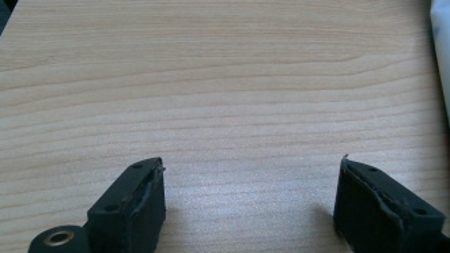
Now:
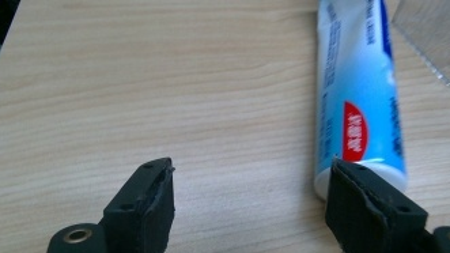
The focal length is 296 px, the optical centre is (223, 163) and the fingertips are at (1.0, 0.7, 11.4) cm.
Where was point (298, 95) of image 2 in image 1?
[410, 102]
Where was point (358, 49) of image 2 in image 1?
out of view
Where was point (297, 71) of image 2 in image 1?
[403, 68]
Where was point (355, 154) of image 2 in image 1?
out of view
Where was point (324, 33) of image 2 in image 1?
[449, 17]
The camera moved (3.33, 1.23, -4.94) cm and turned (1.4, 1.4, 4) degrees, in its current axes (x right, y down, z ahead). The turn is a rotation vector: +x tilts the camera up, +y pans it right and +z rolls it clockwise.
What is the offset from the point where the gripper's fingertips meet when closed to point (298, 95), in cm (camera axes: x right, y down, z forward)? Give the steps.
Same point in image 1: (410, 102)
Lens distortion: small
Corrected for the turn = (410, 102) rotated by (-1.4, -1.4, -4) degrees = (395, 98)
Parallax in x = 395 - 298 = 97 px
Pixels from centre = 395 - 223 = 172 px
Depth = (focal length * move right - pixels from centre * move ahead) / parallax = (296 * 3.33 - 172 * (-4.94)) / 97 = (985.68 - (-849.68)) / 97 = 1835.36 / 97 = 18.9 cm
Right of the camera = (x - centre x) * depth / focal length = (298 - 223) * 18.9 / 296 = 4.8 cm
Down from the camera = (y - centre y) * depth / focal length = (95 - 163) * 18.9 / 296 = -4.3 cm
From the fingertips = (right, down, depth) - fingertips = (4.8, -4.3, 18.9) - (1.0, 0.7, 11.4) = (3.8, -5.0, 7.5) cm
Between the fingers? no
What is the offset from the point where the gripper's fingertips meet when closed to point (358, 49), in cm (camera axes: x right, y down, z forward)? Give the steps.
Same point in image 1: out of view, so can't triangulate
Depth ~ 15.5 cm
Right of the camera = (x - centre x) * depth / focal length = (358 - 223) * 15.5 / 296 = 7.1 cm
Down from the camera = (y - centre y) * depth / focal length = (49 - 163) * 15.5 / 296 = -6.0 cm
From the fingertips = (right, down, depth) - fingertips = (7.1, -6.0, 15.5) - (1.0, 0.7, 11.4) = (6.1, -6.7, 4.1) cm
Between the fingers? no
